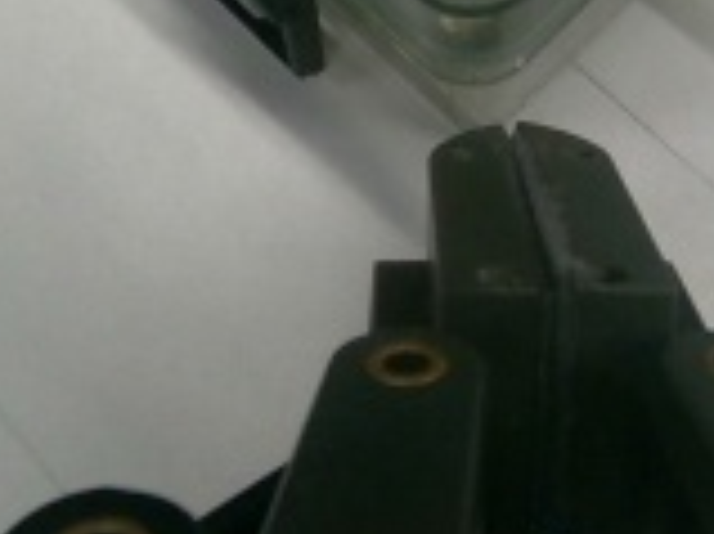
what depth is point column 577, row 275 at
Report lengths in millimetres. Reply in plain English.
Along the camera's viewing axis, point column 577, row 275 is 78 millimetres out.
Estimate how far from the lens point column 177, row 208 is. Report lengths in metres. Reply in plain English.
From the lens, point column 177, row 208 is about 0.144 metres away.
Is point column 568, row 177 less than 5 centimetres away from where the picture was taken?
No.
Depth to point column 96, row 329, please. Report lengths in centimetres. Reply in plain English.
The estimated depth of point column 96, row 329 from the camera is 14.3 centimetres.
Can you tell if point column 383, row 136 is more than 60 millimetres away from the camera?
Yes.
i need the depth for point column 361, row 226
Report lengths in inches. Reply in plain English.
Point column 361, row 226 has a depth from the camera of 5.5 inches.
